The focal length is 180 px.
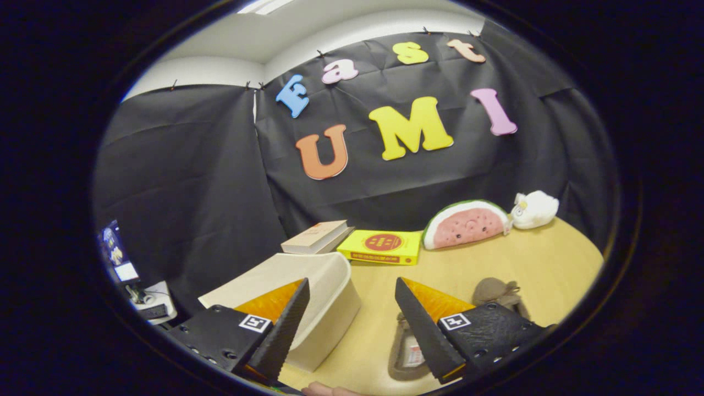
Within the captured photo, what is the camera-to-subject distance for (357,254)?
0.543m

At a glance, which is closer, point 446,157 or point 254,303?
point 254,303

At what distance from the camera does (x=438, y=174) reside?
77.5 cm

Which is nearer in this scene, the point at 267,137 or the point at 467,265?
the point at 467,265

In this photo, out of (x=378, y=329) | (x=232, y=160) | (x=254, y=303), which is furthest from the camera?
(x=232, y=160)

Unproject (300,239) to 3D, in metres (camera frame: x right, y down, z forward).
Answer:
(-0.219, 0.168, 0.640)

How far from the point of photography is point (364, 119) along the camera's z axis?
0.837 m

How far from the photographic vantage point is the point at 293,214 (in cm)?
109.5

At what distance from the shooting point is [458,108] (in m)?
0.648

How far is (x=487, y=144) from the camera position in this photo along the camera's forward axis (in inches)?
25.22

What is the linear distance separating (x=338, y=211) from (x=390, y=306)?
0.720m

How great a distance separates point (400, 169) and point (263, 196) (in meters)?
0.863

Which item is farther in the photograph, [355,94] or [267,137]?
[267,137]

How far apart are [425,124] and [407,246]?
649mm

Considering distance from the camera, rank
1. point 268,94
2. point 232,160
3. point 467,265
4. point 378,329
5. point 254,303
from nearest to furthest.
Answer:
point 254,303 < point 378,329 < point 467,265 < point 232,160 < point 268,94

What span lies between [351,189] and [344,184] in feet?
0.174

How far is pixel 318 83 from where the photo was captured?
867 mm

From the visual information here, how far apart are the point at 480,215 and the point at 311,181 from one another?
88.4 cm

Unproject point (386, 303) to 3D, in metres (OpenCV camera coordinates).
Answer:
(0.068, 0.270, 0.337)

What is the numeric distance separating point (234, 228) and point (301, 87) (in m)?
1.122

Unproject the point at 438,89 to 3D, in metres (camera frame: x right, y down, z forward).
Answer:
(0.416, -0.656, 0.652)

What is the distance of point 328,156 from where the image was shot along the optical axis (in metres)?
0.953

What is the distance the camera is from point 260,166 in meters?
1.056
